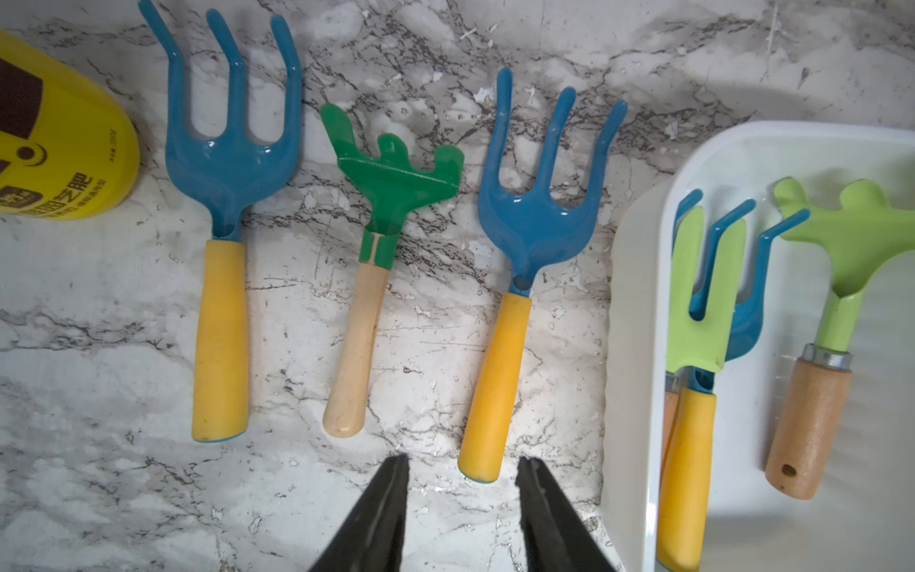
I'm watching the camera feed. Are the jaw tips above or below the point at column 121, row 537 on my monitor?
The jaw tips appear above the point at column 121, row 537 in the picture.
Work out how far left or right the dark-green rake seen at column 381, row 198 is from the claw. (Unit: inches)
1.8 in to the left.
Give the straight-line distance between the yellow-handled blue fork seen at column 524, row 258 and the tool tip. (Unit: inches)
I estimate 4.8 in.
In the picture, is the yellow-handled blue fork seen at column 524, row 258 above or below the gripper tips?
In the picture, the yellow-handled blue fork seen at column 524, row 258 is above the gripper tips.
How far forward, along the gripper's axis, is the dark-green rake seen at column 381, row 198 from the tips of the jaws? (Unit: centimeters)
Approximately 12.6 cm.
